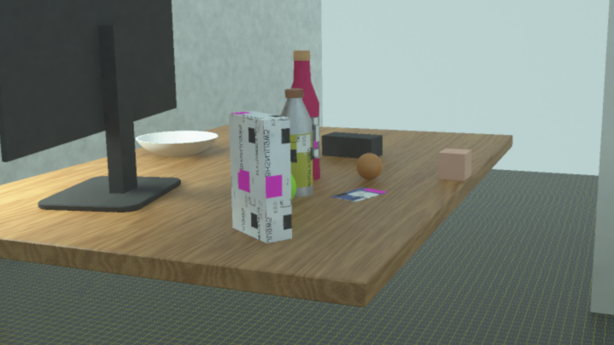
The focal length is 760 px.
measured depth of the block at (454, 164) - 1.3 meters
farther item, the surface at (143, 34) vs the bowl at (177, 147) - the bowl at (177, 147)
nearest to cam (the box at (260, 175)|the surface at (459, 185)) - the box at (260, 175)
est. distance the block at (454, 164) to the bowl at (177, 147) - 0.6 meters
the surface at (96, 113) depth estimate - 1.2 meters
camera depth of the surface at (160, 108) - 1.5 meters
the surface at (400, 320) depth - 2.9 meters
distance the box at (260, 175) to the surface at (71, 177) - 0.6 meters
